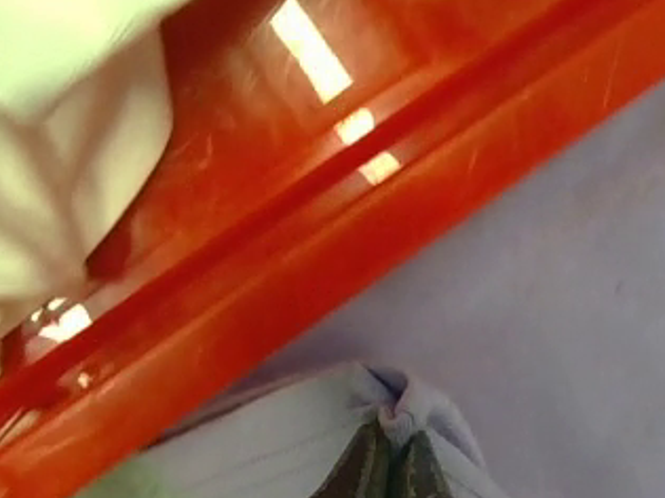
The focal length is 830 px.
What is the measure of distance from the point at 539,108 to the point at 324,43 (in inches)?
3.30

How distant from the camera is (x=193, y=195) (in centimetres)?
21.2

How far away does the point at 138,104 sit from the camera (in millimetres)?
200

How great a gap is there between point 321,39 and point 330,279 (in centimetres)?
9.0

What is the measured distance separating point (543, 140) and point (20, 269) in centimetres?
10.4

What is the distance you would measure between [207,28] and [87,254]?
62 millimetres

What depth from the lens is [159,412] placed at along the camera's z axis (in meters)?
0.141

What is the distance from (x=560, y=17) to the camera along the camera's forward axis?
0.694 ft

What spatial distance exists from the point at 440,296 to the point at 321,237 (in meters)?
0.087

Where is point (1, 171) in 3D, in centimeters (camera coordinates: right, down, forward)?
(-6.6, -1.5, 17.7)

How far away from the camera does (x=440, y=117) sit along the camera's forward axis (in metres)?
0.211

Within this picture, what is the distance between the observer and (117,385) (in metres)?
0.140

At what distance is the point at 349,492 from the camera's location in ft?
0.350

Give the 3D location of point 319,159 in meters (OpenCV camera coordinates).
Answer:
(-0.003, -0.022, 0.212)

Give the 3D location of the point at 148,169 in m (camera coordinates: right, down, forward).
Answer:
(-0.043, -0.018, 0.205)

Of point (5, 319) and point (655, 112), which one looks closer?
point (5, 319)

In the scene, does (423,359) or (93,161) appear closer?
(93,161)

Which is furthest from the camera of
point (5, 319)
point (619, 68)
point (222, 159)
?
point (222, 159)

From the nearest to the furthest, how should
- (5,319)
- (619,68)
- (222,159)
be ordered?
1. (619,68)
2. (5,319)
3. (222,159)

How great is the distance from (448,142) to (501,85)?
7.6cm

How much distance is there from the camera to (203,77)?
21.1 cm

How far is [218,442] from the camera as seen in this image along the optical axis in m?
0.218
